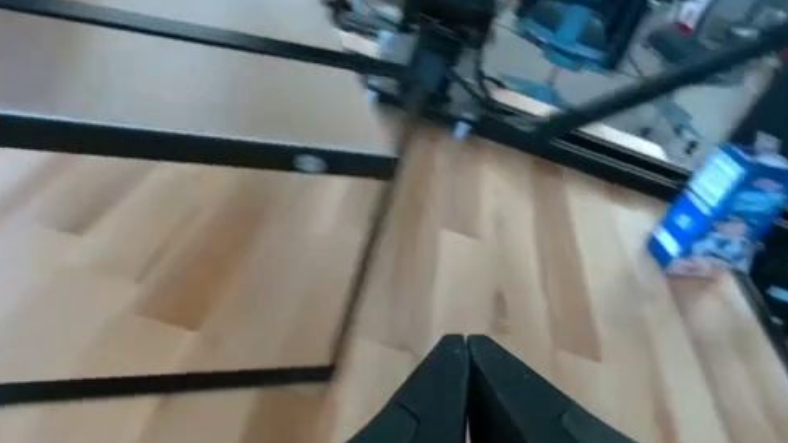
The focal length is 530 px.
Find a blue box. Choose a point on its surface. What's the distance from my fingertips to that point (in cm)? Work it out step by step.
Where the fingertips would meet: pixel (472, 361), depth ~ 11.0 cm
Blue box: pixel (728, 206), depth ~ 45.5 cm
Ahead = object depth - fingertip depth = 45.5 - 11.0 = 34.5 cm
Right of the fingertips ~ 25.6 cm
Down from the fingertips ~ -7.3 cm
Total distance = sqrt(ahead**2 + right**2 + down**2) = sqrt(34.5**2 + 25.6**2 + (-7.3)**2) = 43.6 cm
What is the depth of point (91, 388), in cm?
25.3
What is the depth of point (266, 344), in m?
0.303
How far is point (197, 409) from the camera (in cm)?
26.2
